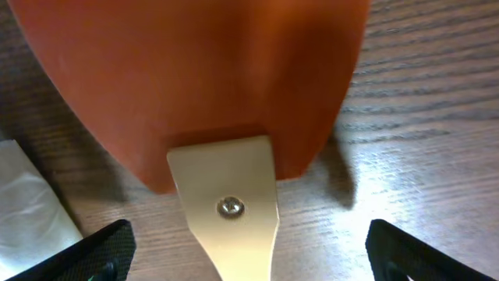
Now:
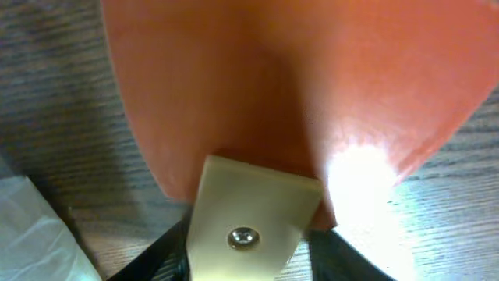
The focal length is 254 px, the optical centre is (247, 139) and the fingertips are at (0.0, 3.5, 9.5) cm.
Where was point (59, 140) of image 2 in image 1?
[42, 108]
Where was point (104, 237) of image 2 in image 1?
[86, 201]
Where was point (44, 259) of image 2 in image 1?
[27, 210]
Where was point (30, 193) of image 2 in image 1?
[14, 152]
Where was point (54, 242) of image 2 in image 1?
[36, 197]
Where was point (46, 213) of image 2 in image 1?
[29, 170]
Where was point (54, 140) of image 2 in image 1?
[38, 108]
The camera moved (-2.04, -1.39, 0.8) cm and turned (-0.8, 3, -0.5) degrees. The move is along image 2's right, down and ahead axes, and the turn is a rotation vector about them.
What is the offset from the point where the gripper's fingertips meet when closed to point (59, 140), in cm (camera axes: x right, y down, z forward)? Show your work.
Match in image 1: (42, 108)
Lens distortion: small
Corrected for the turn = (42, 108) rotated by (0.8, -3, 0.5) degrees = (19, 101)
Shift in x = 19 - 59 = -40 px
Pixels from centre = 19 - 247 = -228 px
Depth = (focal length × move right - pixels from centre × move ahead) / shift = (254 × (-2.04) - (-228) × 0.8) / (-40) = (-518.16 - (-182.4)) / (-40) = -335.76 / (-40) = 8.4 cm
Right of the camera = (x - centre x) × depth / focal length = (59 - 247) × 8.4 / 254 = -6.2 cm
Down from the camera = (y - centre y) × depth / focal length = (140 - 139) × 8.4 / 254 = 0.0 cm
From the fingertips = (right, down, depth) - fingertips = (-6.2, 0.0, 8.4) - (0.0, 3.5, 9.5) = (-6.2, -3.5, -1.1) cm
Is that point where the fingertips would close? no
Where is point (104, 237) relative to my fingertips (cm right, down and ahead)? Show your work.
Match in image 1: (86, 201)
Lens distortion: small
Corrected for the turn = (86, 201) rotated by (0.8, -3, 0.5) degrees = (67, 198)
Shift in y = 198 - 237 = -39 px
Pixels from centre = 198 - 139 = 59 px
Depth = (focal length × move down - pixels from centre × move ahead) / shift = (254 × (-1.39) - 59 × 0.8) / (-39) = (-353.06 - 47.2) / (-39) = -400.26 / (-39) = 10.3 cm
Right of the camera = (x - centre x) × depth / focal length = (104 - 247) × 10.3 / 254 = -5.8 cm
Down from the camera = (y - centre y) × depth / focal length = (237 - 139) × 10.3 / 254 = 4.0 cm
From the fingertips = (right, down, depth) - fingertips = (-5.8, 4.0, 10.3) - (0.0, 3.5, 9.5) = (-5.8, 0.5, 0.8) cm
Is that point where the fingertips would close? no
